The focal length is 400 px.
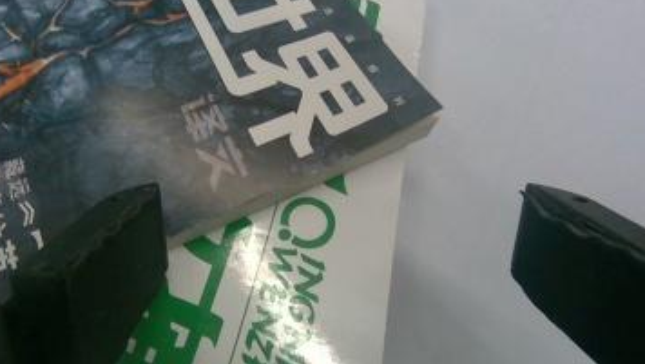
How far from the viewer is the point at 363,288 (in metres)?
0.099

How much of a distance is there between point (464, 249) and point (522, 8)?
4.96 inches

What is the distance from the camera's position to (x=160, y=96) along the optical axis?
99mm

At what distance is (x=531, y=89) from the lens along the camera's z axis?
167 mm

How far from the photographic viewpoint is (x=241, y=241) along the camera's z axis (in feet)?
0.336

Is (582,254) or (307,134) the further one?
(307,134)

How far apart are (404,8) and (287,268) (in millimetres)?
111

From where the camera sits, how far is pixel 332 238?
10.5 cm

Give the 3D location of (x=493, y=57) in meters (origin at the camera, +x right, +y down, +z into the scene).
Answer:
(0.073, -0.054, 0.172)

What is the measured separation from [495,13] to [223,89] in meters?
0.144

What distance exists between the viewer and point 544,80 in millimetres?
171

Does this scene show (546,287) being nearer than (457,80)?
Yes

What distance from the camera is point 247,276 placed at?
98mm

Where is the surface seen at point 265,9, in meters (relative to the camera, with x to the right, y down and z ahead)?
(-0.018, -0.054, 0.121)

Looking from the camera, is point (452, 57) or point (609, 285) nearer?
point (609, 285)

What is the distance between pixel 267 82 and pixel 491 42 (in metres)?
0.119

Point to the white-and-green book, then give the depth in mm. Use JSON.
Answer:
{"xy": [301, 277], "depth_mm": 99}

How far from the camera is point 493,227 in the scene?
0.139 m
